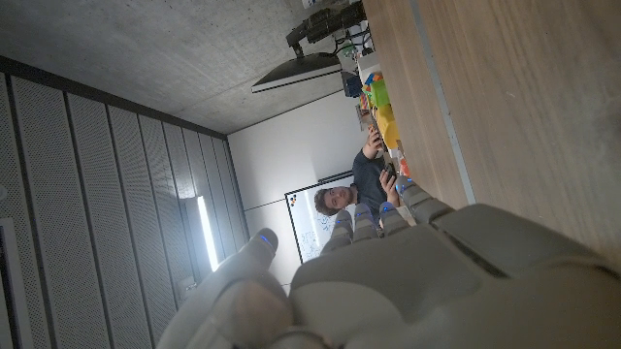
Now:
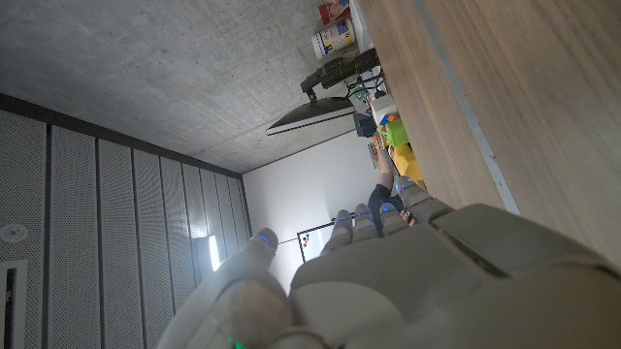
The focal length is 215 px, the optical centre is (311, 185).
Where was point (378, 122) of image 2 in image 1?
[364, 81]
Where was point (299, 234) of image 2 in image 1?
[286, 194]
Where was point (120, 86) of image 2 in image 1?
[84, 32]
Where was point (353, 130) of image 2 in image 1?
[341, 90]
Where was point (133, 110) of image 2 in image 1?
[102, 60]
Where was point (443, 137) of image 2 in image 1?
[415, 96]
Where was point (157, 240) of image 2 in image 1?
[145, 200]
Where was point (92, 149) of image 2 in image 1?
[62, 104]
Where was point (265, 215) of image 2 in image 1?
[252, 177]
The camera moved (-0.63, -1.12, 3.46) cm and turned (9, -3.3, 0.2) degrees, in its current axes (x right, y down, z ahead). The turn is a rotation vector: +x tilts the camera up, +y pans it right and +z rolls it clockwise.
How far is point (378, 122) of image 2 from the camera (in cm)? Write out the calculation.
In image 1: (364, 81)
Lens distortion: small, but non-square pixels can throw off triangulation
Depth by eye ≈ 72.1 cm
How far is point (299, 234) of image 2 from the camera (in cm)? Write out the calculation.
In image 1: (286, 194)
Lens distortion: small
Corrected for the turn = (286, 194) rotated by (-9, 3.3, -0.2) degrees = (298, 228)
Parallax in y = 228 - 234 = -6 px, too small to triangulate
Depth by eye ≈ 200.3 cm
